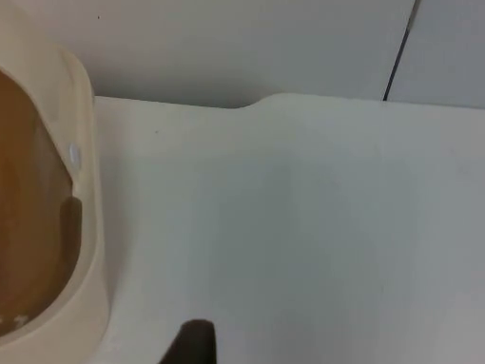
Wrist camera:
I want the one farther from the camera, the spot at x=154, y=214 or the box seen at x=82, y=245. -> spot at x=154, y=214
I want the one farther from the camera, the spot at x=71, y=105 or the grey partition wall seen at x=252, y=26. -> grey partition wall seen at x=252, y=26
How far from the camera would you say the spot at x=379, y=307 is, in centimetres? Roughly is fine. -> 49
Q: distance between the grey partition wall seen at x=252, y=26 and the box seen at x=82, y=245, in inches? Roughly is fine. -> 11
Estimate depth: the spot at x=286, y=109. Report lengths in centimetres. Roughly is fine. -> 61
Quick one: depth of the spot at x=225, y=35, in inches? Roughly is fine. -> 22
